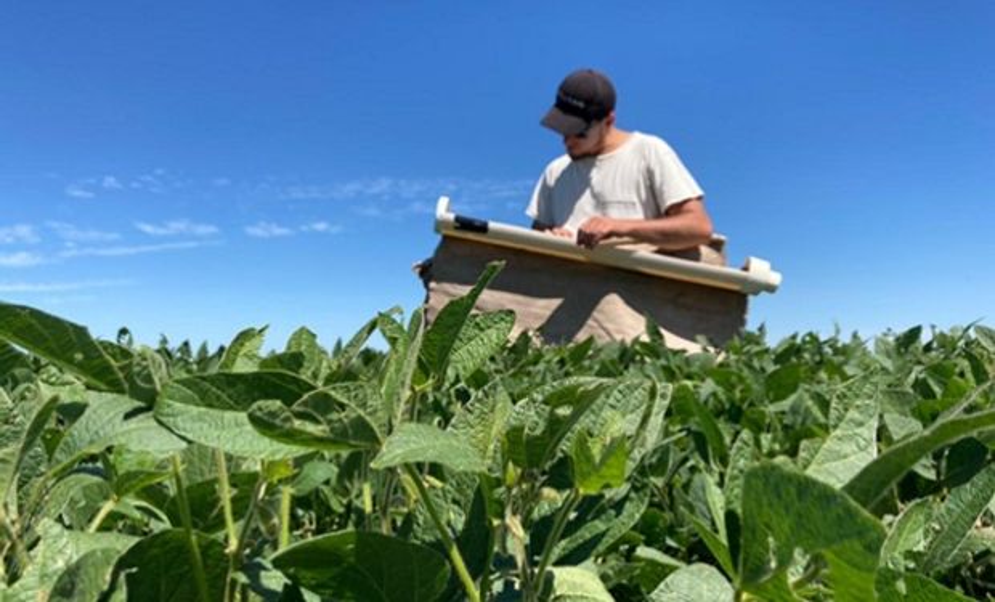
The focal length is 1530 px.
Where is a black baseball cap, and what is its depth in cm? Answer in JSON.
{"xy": [580, 101], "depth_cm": 459.2}
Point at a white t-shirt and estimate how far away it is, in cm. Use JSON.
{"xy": [613, 185], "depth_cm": 450.9}
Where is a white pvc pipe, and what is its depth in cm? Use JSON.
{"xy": [609, 254], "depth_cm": 415.7}
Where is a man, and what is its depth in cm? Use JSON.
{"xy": [613, 177], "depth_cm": 452.3}
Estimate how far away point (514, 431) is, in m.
1.815
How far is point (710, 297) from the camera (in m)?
4.210
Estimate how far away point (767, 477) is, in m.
1.751
